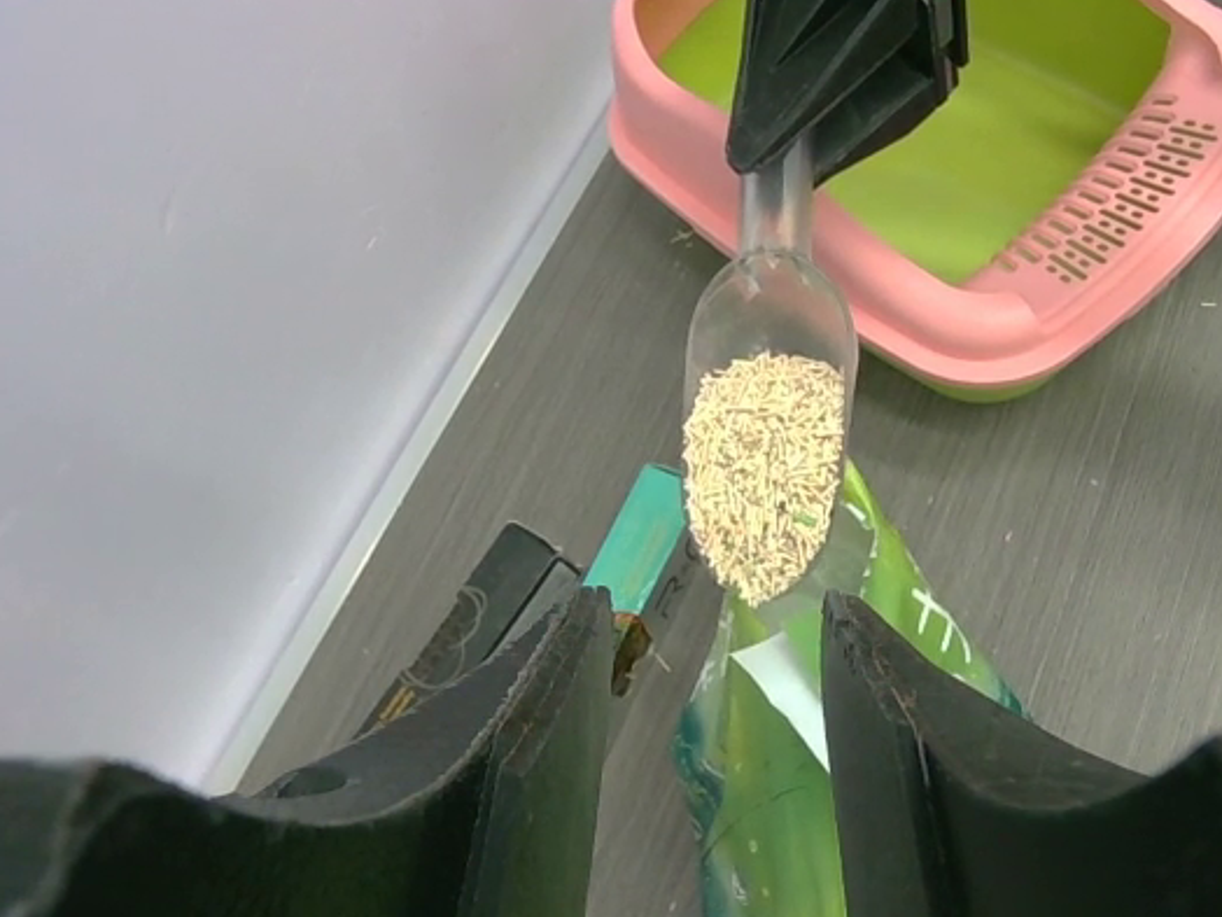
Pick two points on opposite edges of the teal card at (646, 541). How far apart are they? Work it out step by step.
Actual size ~ 3.7 cm
Opposite edges: (614, 524), (670, 553)
Size in the image = sqrt((670 - 614)**2 + (553 - 524)**2) = 63 px
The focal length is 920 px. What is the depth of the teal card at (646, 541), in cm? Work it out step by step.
Depth = focal length * actual size / size in the image = 920 * 3.7 / 63 = 54.0 cm
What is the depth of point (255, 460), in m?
0.561
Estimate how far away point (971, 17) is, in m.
0.631
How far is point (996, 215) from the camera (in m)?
0.588
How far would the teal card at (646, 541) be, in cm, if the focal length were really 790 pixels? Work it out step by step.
Depth = focal length * actual size / size in the image = 790 * 3.7 / 63 = 46.4 cm
